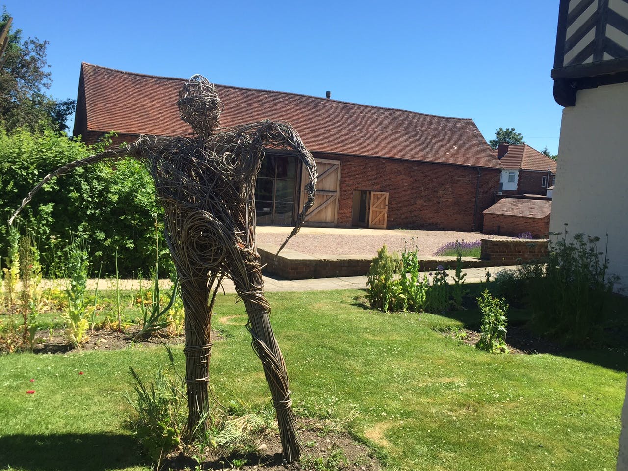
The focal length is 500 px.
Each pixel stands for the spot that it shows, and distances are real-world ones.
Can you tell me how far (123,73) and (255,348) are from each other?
2135 cm

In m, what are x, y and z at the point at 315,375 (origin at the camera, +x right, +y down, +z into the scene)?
(0.02, 1.32, 4.67)

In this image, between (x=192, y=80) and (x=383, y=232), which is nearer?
(x=192, y=80)

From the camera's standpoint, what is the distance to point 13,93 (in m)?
30.8

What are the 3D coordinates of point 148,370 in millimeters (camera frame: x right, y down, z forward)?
(-1528, 1247, 4598)

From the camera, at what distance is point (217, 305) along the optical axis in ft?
24.2

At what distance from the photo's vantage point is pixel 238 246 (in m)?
2.91

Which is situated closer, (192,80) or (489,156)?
(192,80)

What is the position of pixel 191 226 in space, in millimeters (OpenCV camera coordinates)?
(-727, -54, 2938)

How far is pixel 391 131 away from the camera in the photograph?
2548 cm

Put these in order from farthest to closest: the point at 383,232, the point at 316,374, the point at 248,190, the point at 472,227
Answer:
the point at 472,227, the point at 383,232, the point at 316,374, the point at 248,190

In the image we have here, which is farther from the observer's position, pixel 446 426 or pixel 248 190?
pixel 446 426

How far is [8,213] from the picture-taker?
27.1ft

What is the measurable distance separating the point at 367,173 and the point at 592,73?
600 inches

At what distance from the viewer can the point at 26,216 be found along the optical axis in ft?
27.0

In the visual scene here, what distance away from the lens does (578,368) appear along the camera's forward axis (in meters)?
5.22

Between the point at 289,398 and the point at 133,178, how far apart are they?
734 cm

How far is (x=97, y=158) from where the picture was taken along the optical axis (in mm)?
3254

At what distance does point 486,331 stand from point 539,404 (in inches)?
65.1

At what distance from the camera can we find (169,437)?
314 cm

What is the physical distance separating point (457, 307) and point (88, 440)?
5.86 meters

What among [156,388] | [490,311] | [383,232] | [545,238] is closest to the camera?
[156,388]

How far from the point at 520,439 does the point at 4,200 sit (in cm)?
845
